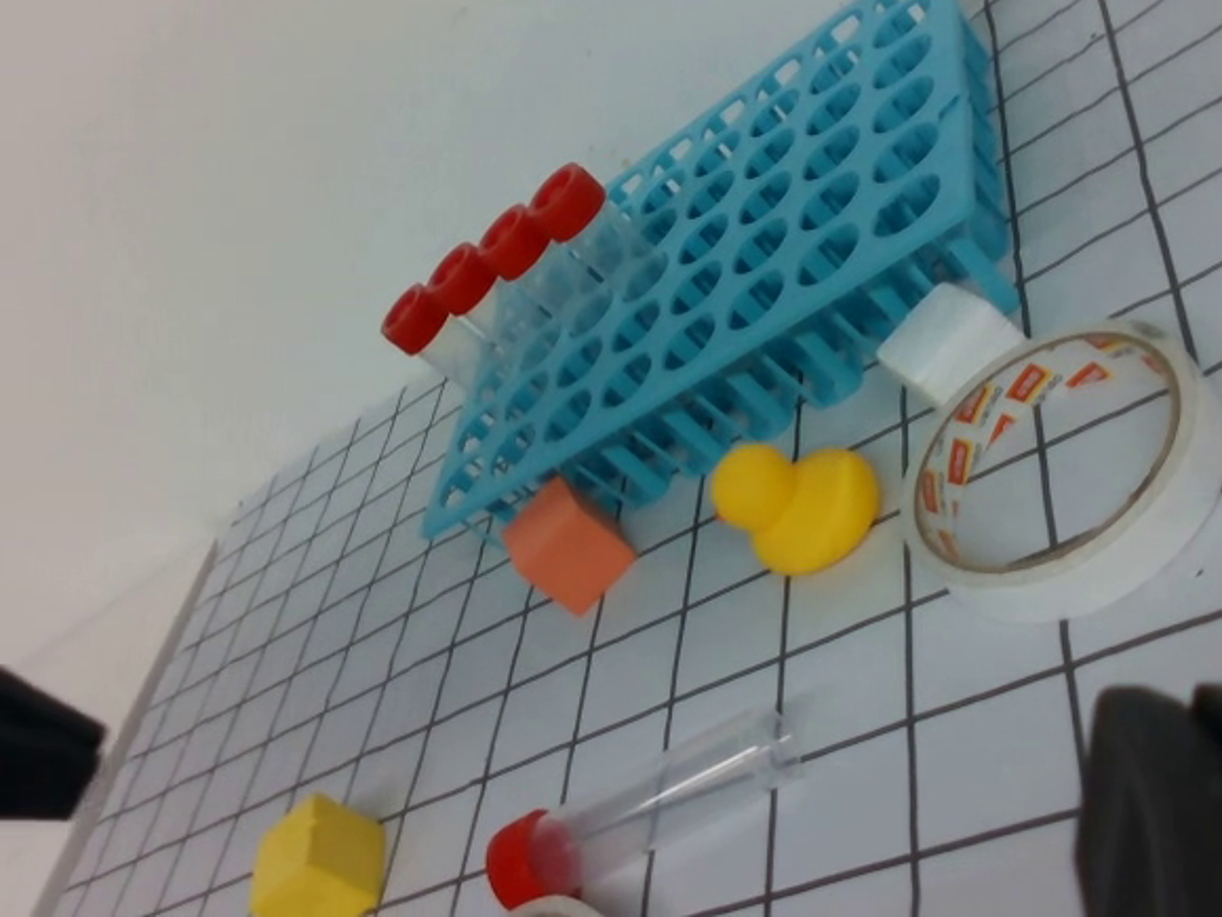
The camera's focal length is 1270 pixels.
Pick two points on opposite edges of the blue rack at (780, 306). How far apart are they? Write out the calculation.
Physical size ~ 28.6 cm
Opposite edges: (423, 533), (989, 111)
Size in pixels = sqrt((989 - 423)**2 + (533 - 111)**2) = 706 px
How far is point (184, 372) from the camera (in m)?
0.836
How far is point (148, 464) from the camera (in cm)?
90.7
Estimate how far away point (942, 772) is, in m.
0.335
